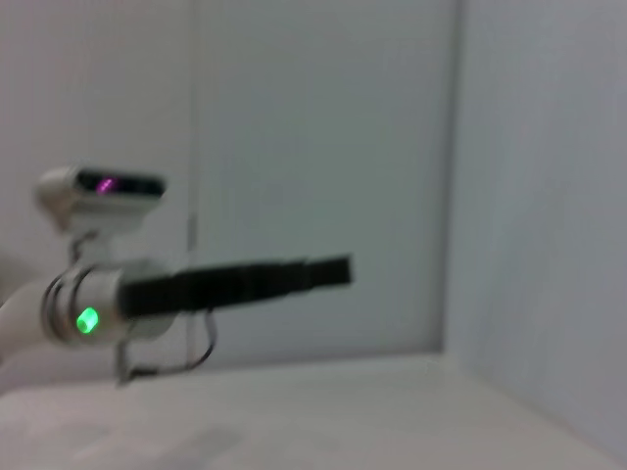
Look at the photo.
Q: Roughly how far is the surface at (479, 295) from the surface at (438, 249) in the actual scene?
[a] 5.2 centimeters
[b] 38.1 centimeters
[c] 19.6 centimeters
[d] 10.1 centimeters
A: [d] 10.1 centimeters
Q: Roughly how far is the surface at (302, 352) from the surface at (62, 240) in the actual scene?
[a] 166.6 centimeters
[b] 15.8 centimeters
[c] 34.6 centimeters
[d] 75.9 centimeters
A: [c] 34.6 centimeters
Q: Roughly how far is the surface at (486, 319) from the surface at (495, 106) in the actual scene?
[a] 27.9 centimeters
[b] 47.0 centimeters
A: [a] 27.9 centimeters
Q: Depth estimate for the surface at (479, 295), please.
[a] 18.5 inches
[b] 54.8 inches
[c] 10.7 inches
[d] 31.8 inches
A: [d] 31.8 inches
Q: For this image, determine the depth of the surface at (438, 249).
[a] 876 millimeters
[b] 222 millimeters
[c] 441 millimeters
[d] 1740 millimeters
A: [a] 876 millimeters
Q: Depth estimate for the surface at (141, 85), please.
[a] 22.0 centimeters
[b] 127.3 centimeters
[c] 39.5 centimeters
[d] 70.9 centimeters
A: [d] 70.9 centimeters
